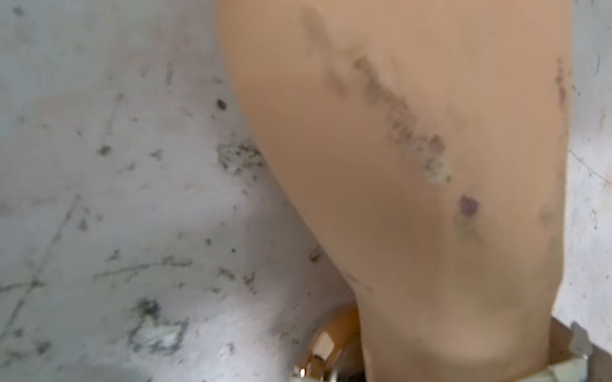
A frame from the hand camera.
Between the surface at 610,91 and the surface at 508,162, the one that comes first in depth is the surface at 508,162.
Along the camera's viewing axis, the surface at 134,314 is 10.1 cm out.
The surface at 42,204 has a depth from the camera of 8.9 cm.
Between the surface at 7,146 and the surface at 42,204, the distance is 1.1 cm.
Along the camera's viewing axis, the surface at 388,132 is 7.7 cm out.
